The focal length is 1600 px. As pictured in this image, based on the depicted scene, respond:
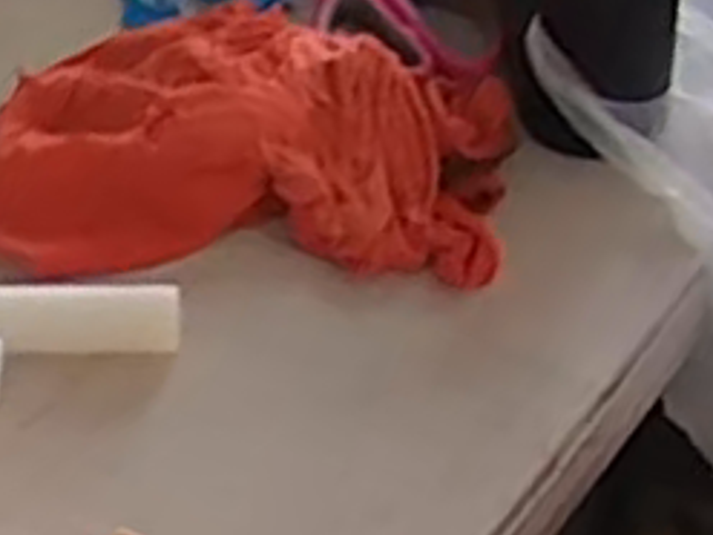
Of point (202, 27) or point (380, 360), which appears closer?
point (380, 360)

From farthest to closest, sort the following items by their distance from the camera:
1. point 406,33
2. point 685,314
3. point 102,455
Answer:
point 406,33
point 685,314
point 102,455

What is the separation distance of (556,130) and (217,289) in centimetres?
15.3

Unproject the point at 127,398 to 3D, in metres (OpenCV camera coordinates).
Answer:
(-0.077, 0.044, 0.544)

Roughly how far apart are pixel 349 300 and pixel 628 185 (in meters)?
0.121

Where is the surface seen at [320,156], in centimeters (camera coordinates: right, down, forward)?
(-1.3, -4.1, 59.6)

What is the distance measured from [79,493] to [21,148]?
0.482ft

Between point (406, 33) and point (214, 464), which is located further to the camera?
point (406, 33)

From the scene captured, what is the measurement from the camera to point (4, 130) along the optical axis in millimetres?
616

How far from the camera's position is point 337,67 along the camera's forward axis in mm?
616

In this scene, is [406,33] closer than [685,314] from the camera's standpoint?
No

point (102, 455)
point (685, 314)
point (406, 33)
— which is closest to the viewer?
point (102, 455)

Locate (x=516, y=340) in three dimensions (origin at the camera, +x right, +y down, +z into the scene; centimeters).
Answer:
(5.7, 2.6, 56.6)

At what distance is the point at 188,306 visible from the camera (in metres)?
0.562

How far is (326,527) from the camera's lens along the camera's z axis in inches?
20.50

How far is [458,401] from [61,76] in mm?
209

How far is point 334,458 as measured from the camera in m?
0.537

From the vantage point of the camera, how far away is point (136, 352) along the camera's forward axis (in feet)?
1.805

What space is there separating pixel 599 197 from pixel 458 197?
5.9 centimetres

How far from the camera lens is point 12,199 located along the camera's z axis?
588 millimetres

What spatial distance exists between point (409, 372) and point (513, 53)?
5.82 inches

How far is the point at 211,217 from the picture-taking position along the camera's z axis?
58.6 centimetres

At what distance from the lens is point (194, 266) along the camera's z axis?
0.578m
